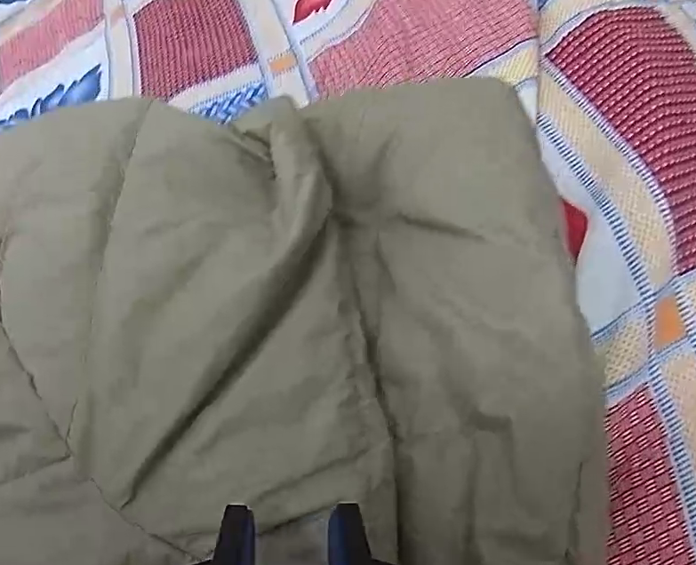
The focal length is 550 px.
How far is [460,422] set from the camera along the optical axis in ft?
0.458

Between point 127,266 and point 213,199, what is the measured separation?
32 millimetres

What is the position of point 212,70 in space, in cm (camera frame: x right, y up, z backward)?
(-9.1, 15.6, -36.6)

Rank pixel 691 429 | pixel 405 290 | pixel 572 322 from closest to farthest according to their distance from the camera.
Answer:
1. pixel 572 322
2. pixel 405 290
3. pixel 691 429

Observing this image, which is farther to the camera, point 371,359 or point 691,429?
point 691,429

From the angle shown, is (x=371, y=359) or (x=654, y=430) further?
(x=654, y=430)

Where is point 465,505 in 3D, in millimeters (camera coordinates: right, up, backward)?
(31, -56, -129)

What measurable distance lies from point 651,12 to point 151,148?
289mm

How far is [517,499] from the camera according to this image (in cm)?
12.6

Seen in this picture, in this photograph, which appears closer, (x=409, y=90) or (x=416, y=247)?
(x=416, y=247)

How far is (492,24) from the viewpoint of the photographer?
0.280 metres

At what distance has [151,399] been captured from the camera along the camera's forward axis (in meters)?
0.143

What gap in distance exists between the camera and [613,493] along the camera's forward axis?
0.182m

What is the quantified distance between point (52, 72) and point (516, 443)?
0.510 metres

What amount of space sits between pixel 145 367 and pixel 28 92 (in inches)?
17.31

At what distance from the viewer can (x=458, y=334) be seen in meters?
0.148

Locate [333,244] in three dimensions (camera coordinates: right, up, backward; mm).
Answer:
(-4, 11, -162)

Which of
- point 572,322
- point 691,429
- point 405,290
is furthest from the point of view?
point 691,429

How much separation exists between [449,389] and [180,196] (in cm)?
9.5

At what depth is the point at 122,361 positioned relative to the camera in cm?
14.6

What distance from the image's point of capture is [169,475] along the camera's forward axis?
14.0 cm

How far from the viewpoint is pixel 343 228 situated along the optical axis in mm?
176

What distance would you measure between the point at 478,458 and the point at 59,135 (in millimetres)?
176
